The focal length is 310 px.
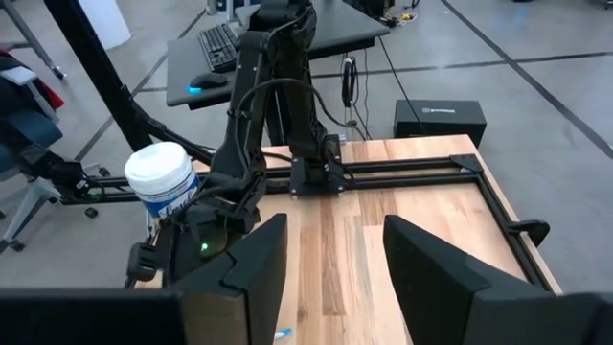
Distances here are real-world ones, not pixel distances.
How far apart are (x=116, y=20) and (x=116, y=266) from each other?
3.193 metres

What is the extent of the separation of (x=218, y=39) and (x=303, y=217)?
3.034ft

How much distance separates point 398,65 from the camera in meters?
3.030

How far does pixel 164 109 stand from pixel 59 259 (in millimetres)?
1455

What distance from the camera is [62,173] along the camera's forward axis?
0.722m

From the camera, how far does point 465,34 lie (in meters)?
3.416

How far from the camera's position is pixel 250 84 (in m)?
0.398

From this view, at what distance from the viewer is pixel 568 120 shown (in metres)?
2.233

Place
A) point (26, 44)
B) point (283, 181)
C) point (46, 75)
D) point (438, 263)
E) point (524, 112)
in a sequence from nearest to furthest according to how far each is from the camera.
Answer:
point (438, 263) → point (283, 181) → point (524, 112) → point (26, 44) → point (46, 75)

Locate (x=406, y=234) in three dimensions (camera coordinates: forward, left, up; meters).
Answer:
(0.086, -0.028, -0.017)

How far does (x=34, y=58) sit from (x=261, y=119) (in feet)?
14.024

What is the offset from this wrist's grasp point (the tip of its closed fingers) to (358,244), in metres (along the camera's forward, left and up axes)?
(0.512, -0.093, -0.124)

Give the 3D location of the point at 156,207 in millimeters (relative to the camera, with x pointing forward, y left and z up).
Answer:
(541, 262, -59)

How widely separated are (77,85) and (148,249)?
3.758 metres

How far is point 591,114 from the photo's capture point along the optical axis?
88.72 inches

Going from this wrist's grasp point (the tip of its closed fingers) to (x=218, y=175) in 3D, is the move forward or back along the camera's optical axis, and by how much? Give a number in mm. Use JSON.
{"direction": "forward", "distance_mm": 305}

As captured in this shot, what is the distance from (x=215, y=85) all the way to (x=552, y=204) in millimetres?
1872

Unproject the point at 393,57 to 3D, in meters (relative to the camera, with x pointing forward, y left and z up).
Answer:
(3.156, -0.880, 1.175)

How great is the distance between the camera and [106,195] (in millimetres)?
771

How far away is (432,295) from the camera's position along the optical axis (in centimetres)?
7.2

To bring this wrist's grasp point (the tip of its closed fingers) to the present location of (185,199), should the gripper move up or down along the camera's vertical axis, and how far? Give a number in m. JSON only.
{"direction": "down", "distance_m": 0.028}

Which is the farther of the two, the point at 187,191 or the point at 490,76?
the point at 490,76

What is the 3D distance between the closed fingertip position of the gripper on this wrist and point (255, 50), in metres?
0.343

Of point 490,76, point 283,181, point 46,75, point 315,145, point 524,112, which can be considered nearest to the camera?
point 315,145

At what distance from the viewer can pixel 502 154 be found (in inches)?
80.12

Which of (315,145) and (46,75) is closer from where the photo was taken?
(315,145)
